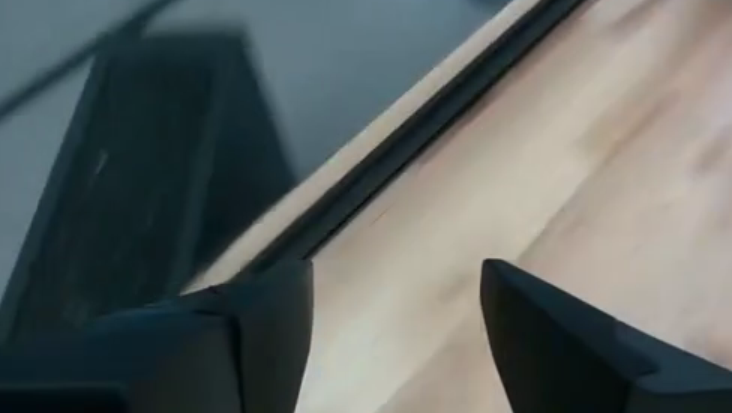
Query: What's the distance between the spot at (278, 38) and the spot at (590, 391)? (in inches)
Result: 63.8 in
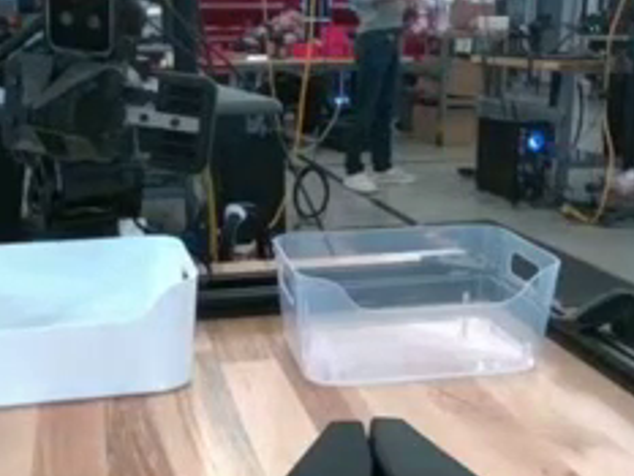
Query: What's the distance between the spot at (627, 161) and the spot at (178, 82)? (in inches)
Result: 186.1 in
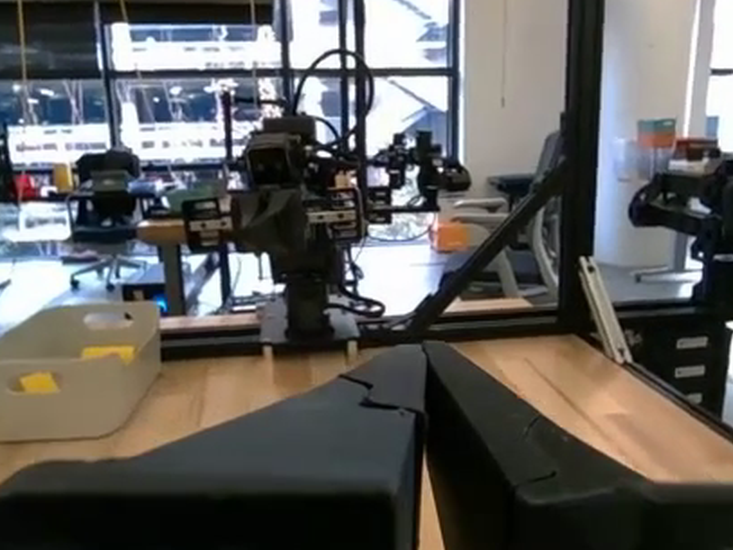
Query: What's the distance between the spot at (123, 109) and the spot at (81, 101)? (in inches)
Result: 11.3 in
